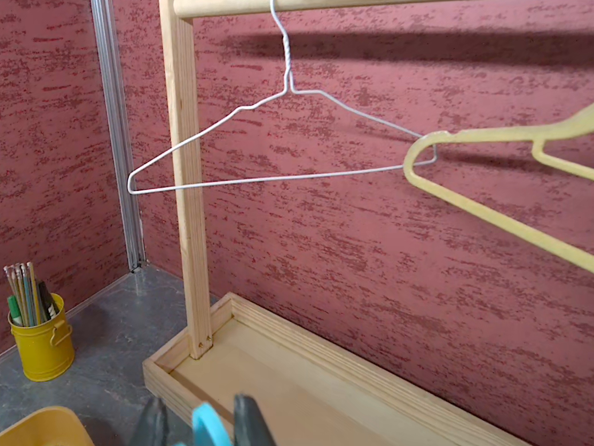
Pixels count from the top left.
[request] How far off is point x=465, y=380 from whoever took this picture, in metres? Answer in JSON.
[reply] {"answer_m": 0.673}
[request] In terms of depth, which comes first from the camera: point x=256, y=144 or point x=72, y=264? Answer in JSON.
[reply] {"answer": "point x=256, y=144"}
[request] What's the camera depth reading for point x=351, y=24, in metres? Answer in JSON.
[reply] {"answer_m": 0.540}
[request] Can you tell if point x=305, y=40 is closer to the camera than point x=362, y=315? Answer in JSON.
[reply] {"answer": true}
